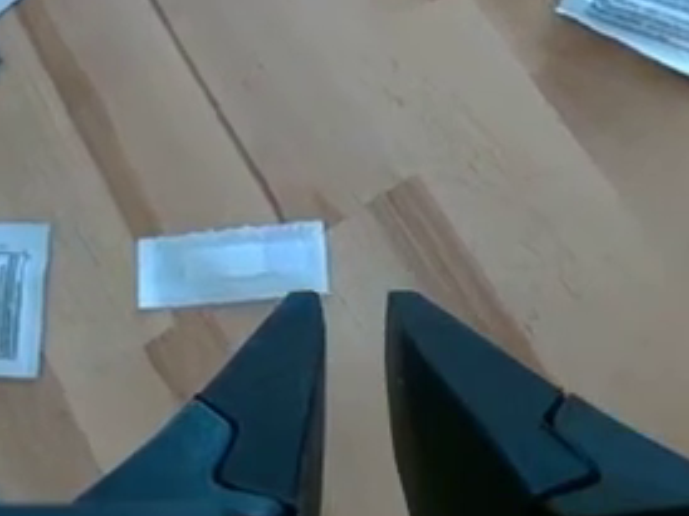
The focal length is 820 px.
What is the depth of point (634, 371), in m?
0.225
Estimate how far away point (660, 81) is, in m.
0.237
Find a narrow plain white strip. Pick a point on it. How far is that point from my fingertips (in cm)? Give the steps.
Where the fingertips would meet: at (372, 336), depth ≈ 10.9 cm
Narrow plain white strip: at (230, 263), depth ≈ 25.5 cm
Ahead = object depth - fingertip depth = 25.5 - 10.9 = 14.6 cm
Right of the fingertips ≈ -3.0 cm
Down from the fingertips ≈ 0.2 cm
Total distance = √(ahead² + right² + down²) = √(14.6² + (-3.0)² + 0.2²) = 14.9 cm
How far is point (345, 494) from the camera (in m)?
0.235
